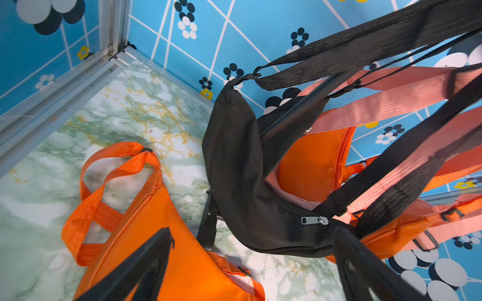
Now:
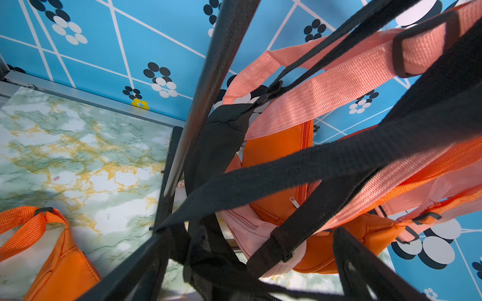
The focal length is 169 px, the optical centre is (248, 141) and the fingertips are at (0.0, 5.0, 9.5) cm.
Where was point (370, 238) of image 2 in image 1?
[402, 228]
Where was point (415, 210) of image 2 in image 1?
[445, 206]
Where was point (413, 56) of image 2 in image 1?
[461, 85]
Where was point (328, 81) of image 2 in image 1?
[395, 95]
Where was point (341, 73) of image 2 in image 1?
[407, 90]
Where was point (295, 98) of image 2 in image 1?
[363, 105]
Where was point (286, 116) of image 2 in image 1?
[351, 117]
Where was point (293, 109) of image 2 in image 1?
[359, 113]
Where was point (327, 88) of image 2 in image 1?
[392, 100]
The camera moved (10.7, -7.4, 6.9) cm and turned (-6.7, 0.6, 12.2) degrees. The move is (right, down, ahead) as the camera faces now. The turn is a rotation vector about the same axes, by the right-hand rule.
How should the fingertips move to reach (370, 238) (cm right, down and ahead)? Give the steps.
Same point in image 1: (402, 228)
Lens distortion: small
Without the rotation = (402, 228) rotated by (6.7, -0.6, -12.2) degrees = (405, 172)
Parallax in y = 172 - 238 = -66 px
Pixels from centre = 172 - 141 = 31 px
Depth = (focal length · move down - pixels from centre · move ahead) / parallax = (169 · (-7.4) - 31 · 6.9) / (-66) = (-1250.6 - 213.9) / (-66) = -1464.5 / (-66) = 22.2 cm
Right of the camera ≈ 15.9 cm
Down from the camera ≈ 12.0 cm
From the fingertips = (right, down, depth) - fingertips = (15.9, 12.0, 22.2) - (0.0, 5.0, 9.5) = (15.9, 7.0, 12.7) cm
Would closing now pinch that exact spot? no
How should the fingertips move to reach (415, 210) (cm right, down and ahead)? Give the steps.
Same point in image 1: (445, 206)
Lens distortion: small
Without the rotation = (445, 206) rotated by (6.7, -0.6, -12.2) degrees = (443, 143)
Parallax in y = 143 - 210 = -67 px
Pixels from centre = 143 - 141 = 2 px
Depth = (focal length · move down - pixels from centre · move ahead) / parallax = (169 · (-7.4) - 2 · 6.9) / (-67) = (-1250.6 - 13.8) / (-67) = -1264.4 / (-67) = 18.9 cm
Right of the camera ≈ 18.7 cm
Down from the camera ≈ 7.3 cm
From the fingertips = (right, down, depth) - fingertips = (18.7, 7.3, 18.9) - (0.0, 5.0, 9.5) = (18.7, 2.3, 9.4) cm
Would closing now pinch that exact spot? no
